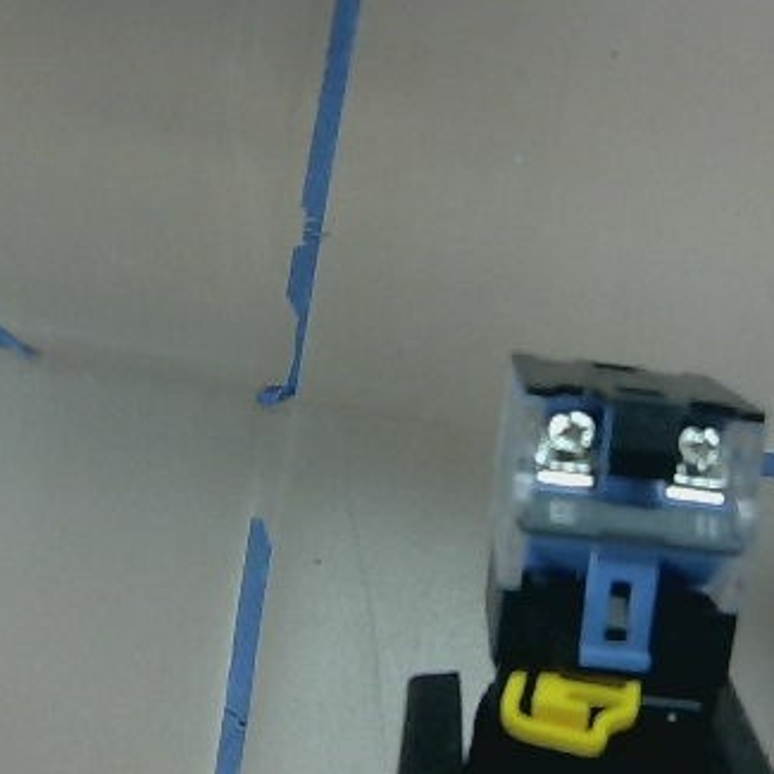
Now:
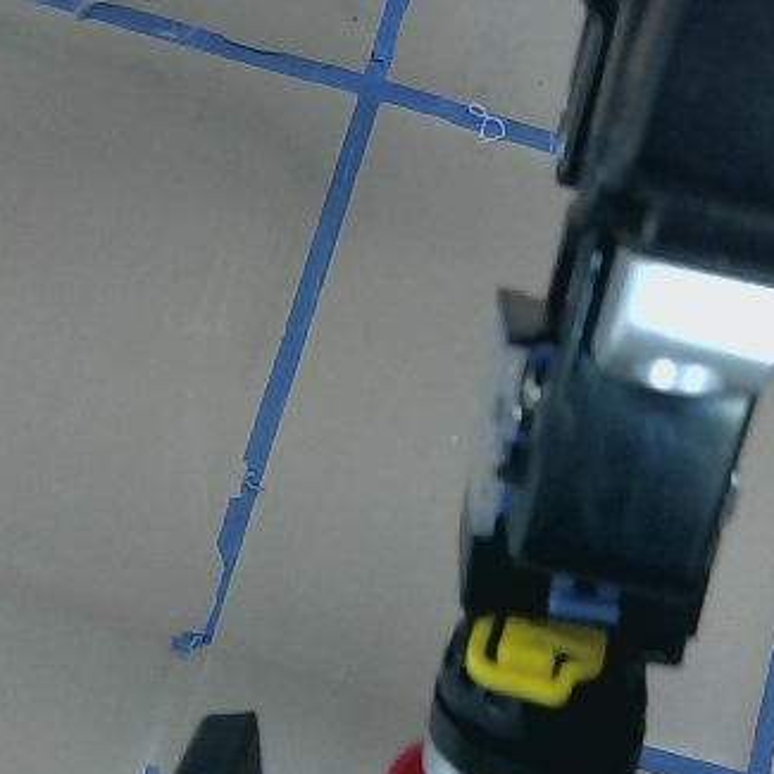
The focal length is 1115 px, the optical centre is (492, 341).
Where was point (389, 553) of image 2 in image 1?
[464, 285]
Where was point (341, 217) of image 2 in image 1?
out of view
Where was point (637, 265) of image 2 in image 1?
moved
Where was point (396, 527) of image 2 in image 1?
[469, 258]
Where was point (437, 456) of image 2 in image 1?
[502, 179]
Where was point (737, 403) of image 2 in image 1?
moved
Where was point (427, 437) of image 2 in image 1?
[490, 160]
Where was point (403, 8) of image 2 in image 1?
out of view
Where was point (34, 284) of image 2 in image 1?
[54, 44]
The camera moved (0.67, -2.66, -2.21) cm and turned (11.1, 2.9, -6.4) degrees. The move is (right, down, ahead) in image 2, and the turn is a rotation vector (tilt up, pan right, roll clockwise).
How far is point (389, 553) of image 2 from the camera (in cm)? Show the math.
Same point in image 1: (464, 285)
Lens distortion: small
Without the rotation = (464, 285) rotated by (-11.1, -2.9, 6.4) degrees = (401, 496)
Disparity in y = 496 − 553 = -57 px
Pixels from centre = 496 − 341 = 155 px
Depth = (focal length × move down − pixels from centre × move ahead) / disparity = (1115 × (-2.66) − 155 × (-2.21)) / (-57) = (-2965.9 − (-342.55)) / (-57) = -2623.35 / (-57) = 46.0 cm
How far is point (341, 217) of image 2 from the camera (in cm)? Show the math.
Same point in image 1: out of view, so can't triangulate
Depth by eye ≈ 46.8 cm
